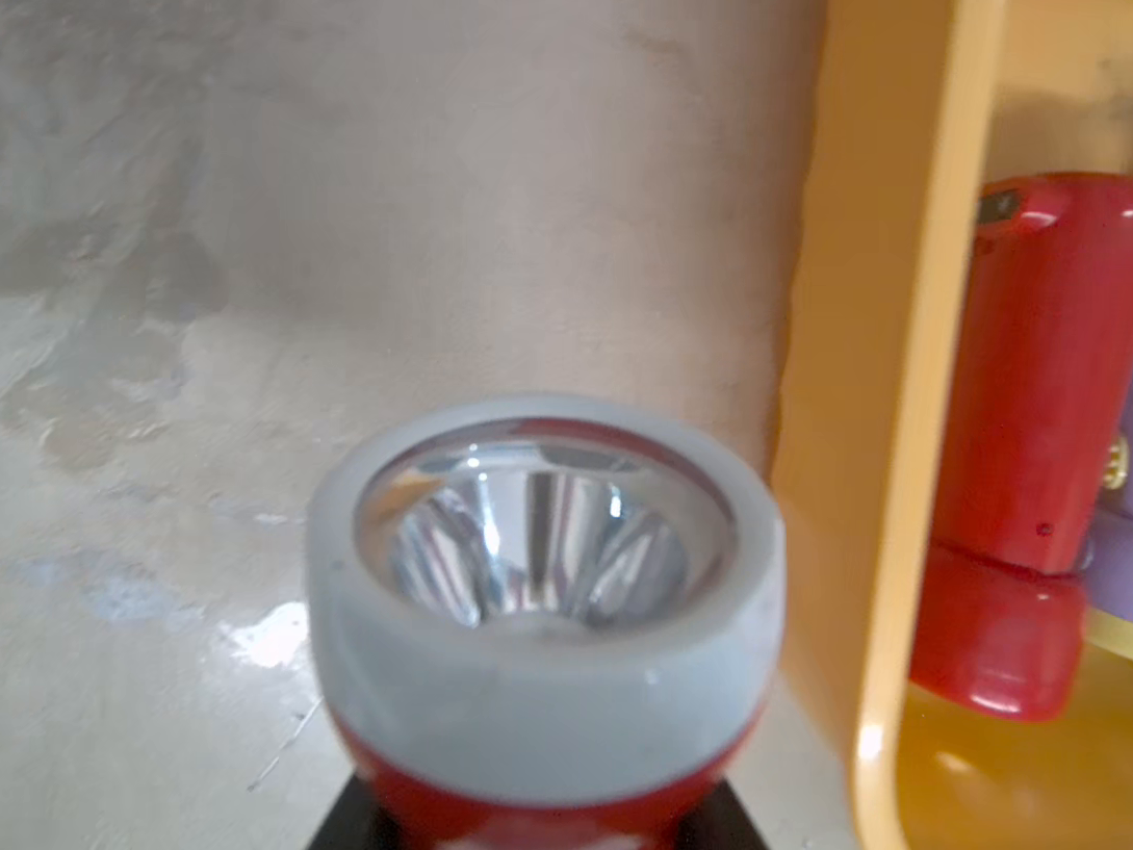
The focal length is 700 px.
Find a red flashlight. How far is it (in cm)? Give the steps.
Position in the image: (1067, 239)
Edge pixels: (993, 714), (1079, 173)
Span in the image = sqrt((1079 - 993)^2 + (714 - 173)^2) = 548 px
Actual span ≈ 12.3 cm
Depth = focal length * actual span / span in the image = 700 * 12.3 / 548 = 15.7 cm
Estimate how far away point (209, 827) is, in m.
0.179
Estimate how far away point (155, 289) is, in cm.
15.5
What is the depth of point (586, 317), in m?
0.173
